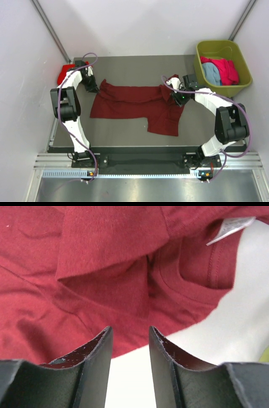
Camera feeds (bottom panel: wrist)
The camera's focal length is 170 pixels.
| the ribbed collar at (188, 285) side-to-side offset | Right by 6.0 cm. |
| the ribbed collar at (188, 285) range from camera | 16.8 cm. |
